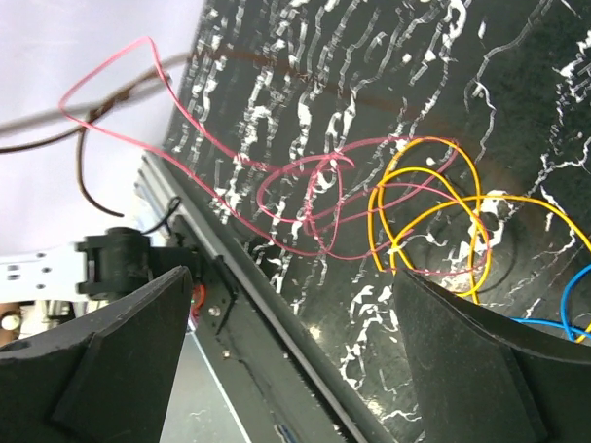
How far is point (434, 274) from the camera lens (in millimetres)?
279

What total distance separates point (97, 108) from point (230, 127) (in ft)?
0.955

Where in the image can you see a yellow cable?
(372, 208)

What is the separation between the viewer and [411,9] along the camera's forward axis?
30.9cm

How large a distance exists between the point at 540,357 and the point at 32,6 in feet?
2.298

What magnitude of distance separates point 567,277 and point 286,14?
1.247ft

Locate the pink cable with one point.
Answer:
[326, 168]

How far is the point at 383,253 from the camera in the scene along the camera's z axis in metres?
0.314

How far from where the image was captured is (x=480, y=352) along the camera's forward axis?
80 millimetres

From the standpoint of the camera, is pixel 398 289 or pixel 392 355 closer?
pixel 398 289

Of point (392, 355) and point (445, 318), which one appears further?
point (392, 355)

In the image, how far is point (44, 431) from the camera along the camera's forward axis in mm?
64

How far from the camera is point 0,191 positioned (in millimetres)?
638

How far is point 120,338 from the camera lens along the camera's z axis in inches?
3.48

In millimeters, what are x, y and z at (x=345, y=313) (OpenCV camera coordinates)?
(44, 83, 340)

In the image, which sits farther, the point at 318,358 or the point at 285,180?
the point at 285,180

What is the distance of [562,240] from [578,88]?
9.0cm

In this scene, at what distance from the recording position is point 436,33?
0.954ft

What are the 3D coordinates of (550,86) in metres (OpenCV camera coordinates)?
(0.156, -0.083, 0.231)
